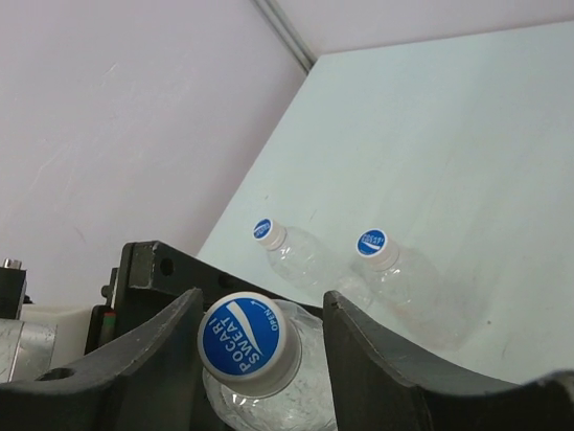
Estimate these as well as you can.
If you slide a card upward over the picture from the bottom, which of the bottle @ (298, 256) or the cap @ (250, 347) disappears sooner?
the cap
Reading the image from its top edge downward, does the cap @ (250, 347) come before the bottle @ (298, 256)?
no
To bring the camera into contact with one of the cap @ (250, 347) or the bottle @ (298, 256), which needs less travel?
the cap
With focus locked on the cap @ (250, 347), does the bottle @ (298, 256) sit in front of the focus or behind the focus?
behind the focus
